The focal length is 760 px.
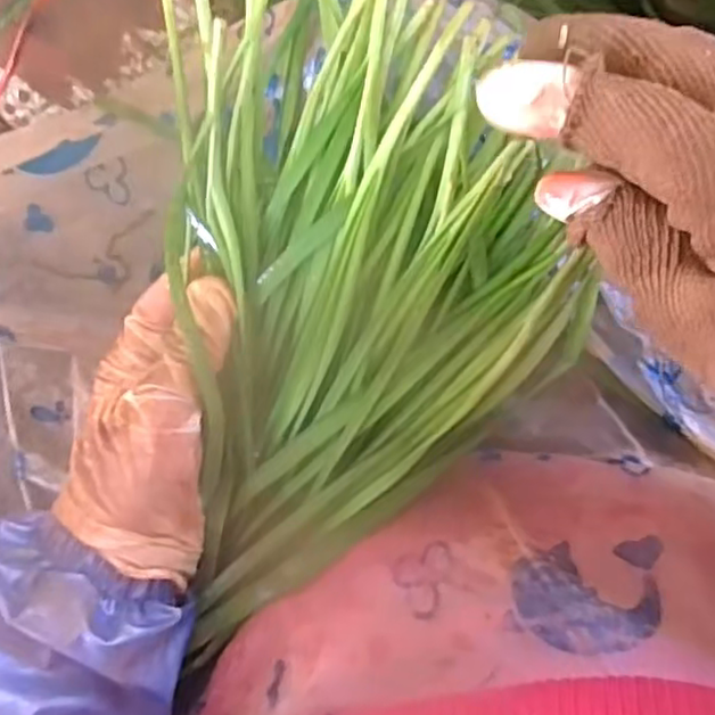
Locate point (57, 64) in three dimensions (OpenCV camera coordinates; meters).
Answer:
(-0.214, -0.211, 0.538)

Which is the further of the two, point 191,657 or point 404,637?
point 191,657

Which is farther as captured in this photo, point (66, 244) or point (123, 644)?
point (66, 244)

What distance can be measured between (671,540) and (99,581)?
207 millimetres

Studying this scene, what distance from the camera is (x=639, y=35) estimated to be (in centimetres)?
20.6

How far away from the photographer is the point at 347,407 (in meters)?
0.287

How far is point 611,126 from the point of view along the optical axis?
195 mm

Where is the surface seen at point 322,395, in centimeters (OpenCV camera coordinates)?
(-1.3, 1.4, 29.1)

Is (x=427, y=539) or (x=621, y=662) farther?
(x=427, y=539)

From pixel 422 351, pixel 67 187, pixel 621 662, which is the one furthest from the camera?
pixel 67 187

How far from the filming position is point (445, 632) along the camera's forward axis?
263 mm

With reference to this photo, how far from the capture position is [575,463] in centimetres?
32.1

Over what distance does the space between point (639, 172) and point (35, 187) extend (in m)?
0.314

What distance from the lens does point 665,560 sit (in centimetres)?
27.3

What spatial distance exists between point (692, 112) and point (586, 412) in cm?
17.6

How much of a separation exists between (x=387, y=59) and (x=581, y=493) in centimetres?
18.0

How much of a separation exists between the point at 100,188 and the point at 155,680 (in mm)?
247

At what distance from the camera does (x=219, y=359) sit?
296 millimetres

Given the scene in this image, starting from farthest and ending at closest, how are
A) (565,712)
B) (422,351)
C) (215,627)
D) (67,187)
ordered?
(67,187) > (215,627) > (422,351) > (565,712)

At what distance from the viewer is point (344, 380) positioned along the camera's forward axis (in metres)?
0.287

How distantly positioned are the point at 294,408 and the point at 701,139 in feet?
0.565

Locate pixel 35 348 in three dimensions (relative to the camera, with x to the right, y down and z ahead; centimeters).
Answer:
(-15.9, -0.5, 38.1)

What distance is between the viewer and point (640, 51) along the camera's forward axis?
0.674 feet
